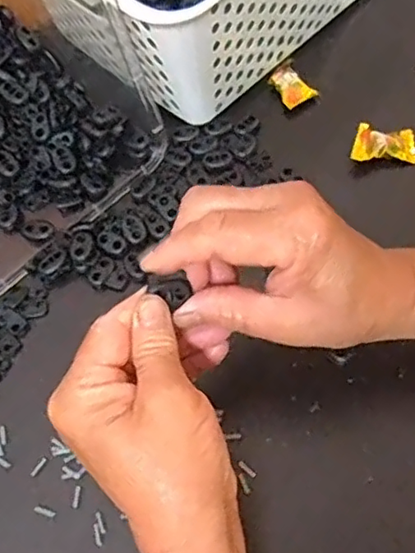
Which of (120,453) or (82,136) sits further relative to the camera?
(82,136)

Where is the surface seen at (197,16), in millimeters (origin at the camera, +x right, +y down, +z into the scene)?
(-6, -152, 357)

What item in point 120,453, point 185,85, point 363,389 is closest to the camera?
point 120,453

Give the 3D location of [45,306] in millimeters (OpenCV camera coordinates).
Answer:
(-103, 19, 400)

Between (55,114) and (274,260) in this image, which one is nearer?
(274,260)

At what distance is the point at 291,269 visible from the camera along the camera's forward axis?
0.257m

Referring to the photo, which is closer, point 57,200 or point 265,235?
point 265,235

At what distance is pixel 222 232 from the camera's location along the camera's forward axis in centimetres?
25.7

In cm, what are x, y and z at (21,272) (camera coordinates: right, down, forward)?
(-12.0, -0.3, 40.8)

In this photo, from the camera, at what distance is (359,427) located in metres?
0.463

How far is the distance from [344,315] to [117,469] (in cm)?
11.5

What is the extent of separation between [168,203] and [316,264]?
0.182 metres

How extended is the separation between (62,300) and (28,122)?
0.424ft

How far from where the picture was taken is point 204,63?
15.66 inches

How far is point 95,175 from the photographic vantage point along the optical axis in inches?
16.69

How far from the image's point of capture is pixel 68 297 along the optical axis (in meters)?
0.401

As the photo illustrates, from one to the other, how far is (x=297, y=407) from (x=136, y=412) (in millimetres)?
243

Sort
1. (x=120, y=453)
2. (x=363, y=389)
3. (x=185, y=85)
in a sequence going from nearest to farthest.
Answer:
(x=120, y=453) → (x=185, y=85) → (x=363, y=389)

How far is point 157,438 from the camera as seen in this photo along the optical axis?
0.247 metres

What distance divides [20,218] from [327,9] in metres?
0.281

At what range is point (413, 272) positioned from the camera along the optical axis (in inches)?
11.45

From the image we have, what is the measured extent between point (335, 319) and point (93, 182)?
219 mm

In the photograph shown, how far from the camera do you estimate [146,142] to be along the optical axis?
0.422 meters
